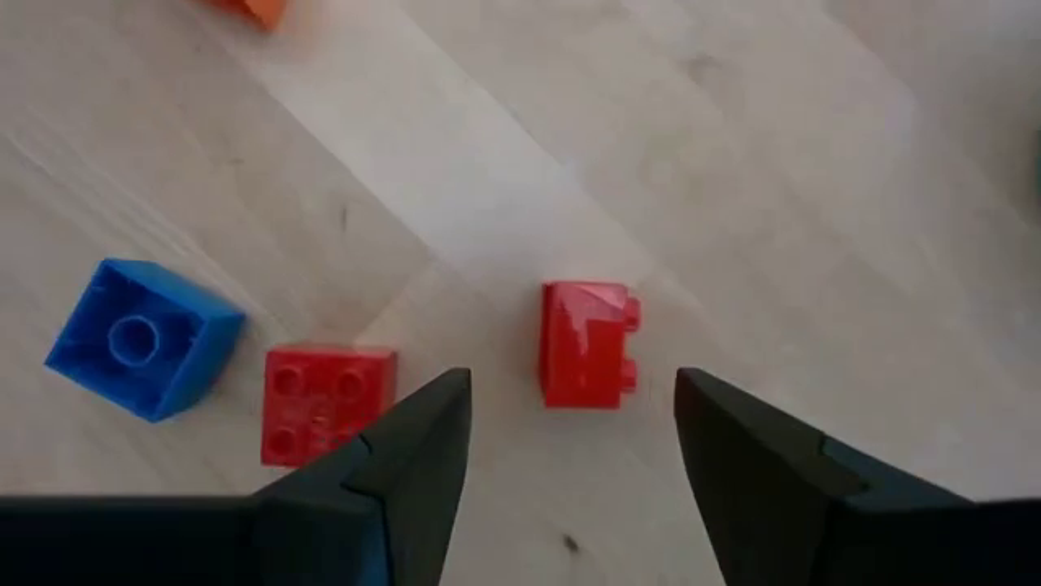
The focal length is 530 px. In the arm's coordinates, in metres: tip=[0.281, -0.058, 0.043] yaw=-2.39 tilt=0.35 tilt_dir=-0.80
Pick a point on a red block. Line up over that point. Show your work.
Red block: pixel (586, 344)
Spot straight below the gripper: (567, 370)
Offset right in the picture ≈ 0.005 m
Offset up in the picture ≈ 0.007 m
Picture right, in the arm's axes = (cos(yaw), sin(yaw)) = (cos(-2.39), sin(-2.39)) = (-0.731, -0.683)
Picture up, in the arm's axes = (-sin(yaw), cos(yaw)) = (0.683, -0.731)
Move = offset right × picture right + offset up × picture up = 0.005 × (-0.731, -0.683) + 0.007 × (0.683, -0.731) = (0.001, -0.009) m
Target = tip + move = (0.281, -0.058) + (0.001, -0.009) = (0.282, -0.067) m
Distance to move = √(0.001² + (-0.009)²) = 0.009 m
Lined up to begin with (within 0.02 m)? 0.009 < 0.02, so yes
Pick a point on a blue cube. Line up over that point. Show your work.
Blue cube: pixel (143, 336)
Spot straight below the gripper: (567, 370)
Offset right in the picture ≈ -0.111 m
Offset up in the picture ≈ 0.007 m
Picture right, in the arm's axes = (cos(yaw), sin(yaw)) = (cos(-2.39), sin(-2.39)) = (-0.731, -0.683)
Picture up, in the arm's axes = (-sin(yaw), cos(yaw)) = (0.683, -0.731)
Move = offset right × picture right + offset up × picture up = -0.111 × (-0.731, -0.683) + 0.007 × (0.683, -0.731) = (0.086, 0.071) m
Target = tip + move = (0.281, -0.058) + (0.086, 0.071) = (0.367, 0.013) m
Distance to move = √(0.086² + 0.071²) = 0.112 m
Lined up to begin with (within 0.02 m)? 0.112 ≥ 0.02, so no
